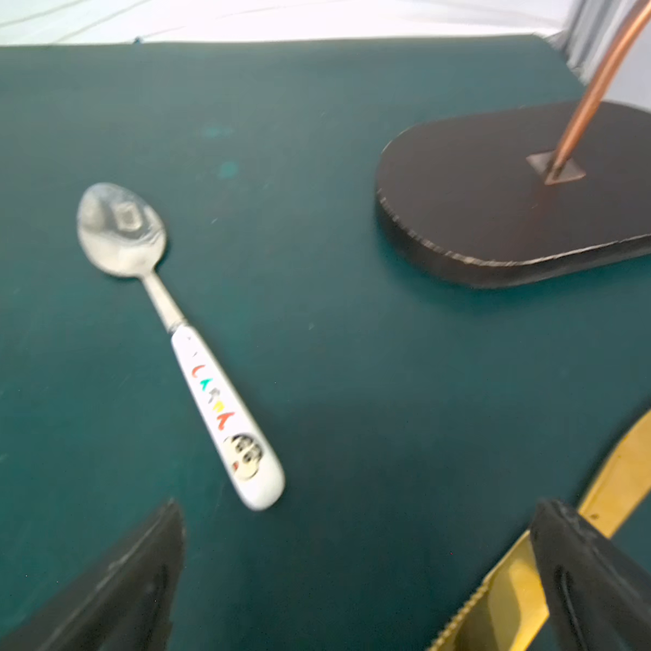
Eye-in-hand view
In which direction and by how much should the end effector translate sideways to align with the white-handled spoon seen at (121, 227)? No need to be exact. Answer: 13 cm to the left
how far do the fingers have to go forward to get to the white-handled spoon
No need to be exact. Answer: 15 cm
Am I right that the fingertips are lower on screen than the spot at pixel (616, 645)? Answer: no
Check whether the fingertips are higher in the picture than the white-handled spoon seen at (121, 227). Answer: no
